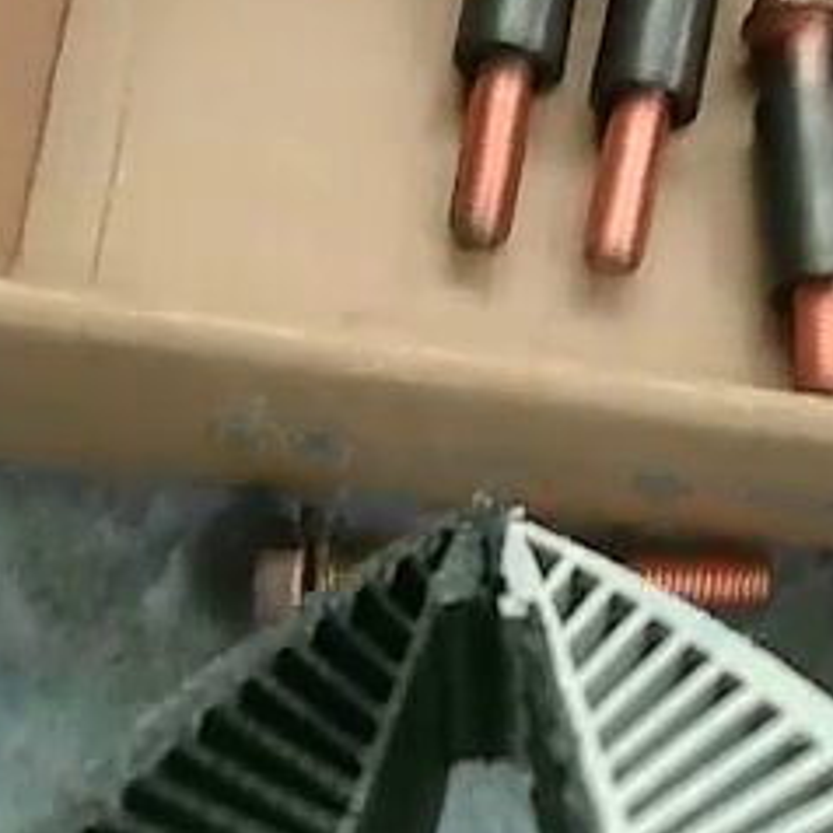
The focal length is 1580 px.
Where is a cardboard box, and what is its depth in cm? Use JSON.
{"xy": [183, 267], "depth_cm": 22.9}
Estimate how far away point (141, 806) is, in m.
0.095
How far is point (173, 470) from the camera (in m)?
0.211
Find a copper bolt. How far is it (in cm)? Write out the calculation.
Position in the image: (495, 127)
Opposite edges: (477, 251), (506, 60)
Size in pixels = √((506 − 477)² + (251 − 60)²) = 193 px
Actual size ≈ 3.1 cm
Depth = focal length × actual size ÷ size in pixels = 1580 × 3.1 ÷ 193 = 25.4 cm
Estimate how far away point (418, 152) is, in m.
0.246
